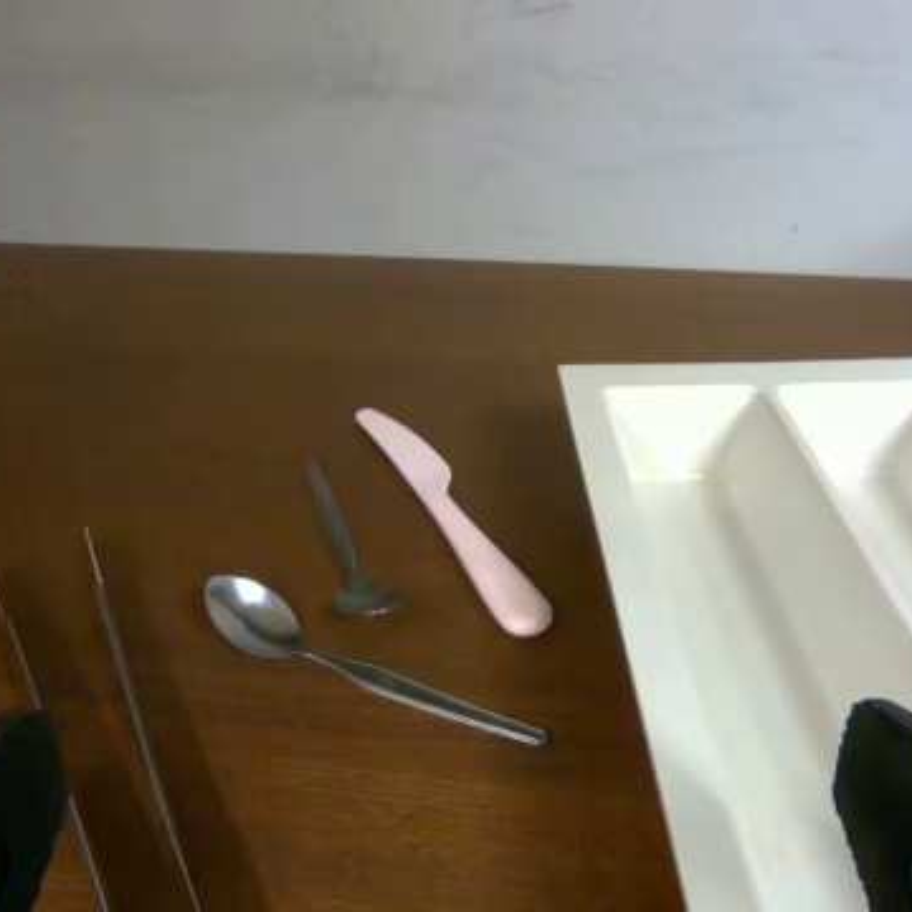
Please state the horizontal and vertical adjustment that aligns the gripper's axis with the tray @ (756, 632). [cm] 11.8 cm right, 13.2 cm down.
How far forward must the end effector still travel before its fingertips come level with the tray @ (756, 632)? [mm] 191 mm.
